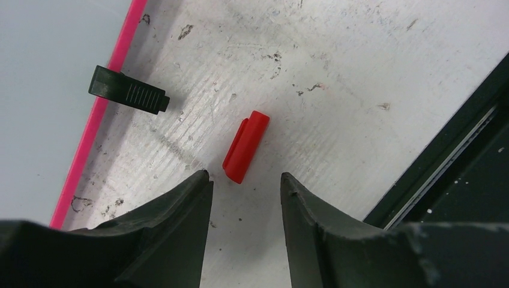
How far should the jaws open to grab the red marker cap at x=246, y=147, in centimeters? approximately 1.5 cm
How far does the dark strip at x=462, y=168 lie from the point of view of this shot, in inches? approximately 6.4 in
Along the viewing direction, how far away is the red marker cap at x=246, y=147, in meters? approximately 0.149 m
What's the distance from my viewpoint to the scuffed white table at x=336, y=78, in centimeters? approximately 15.2 cm
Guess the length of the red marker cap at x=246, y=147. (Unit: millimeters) approximately 42 mm
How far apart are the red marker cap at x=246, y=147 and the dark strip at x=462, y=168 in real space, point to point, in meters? approximately 0.137 m
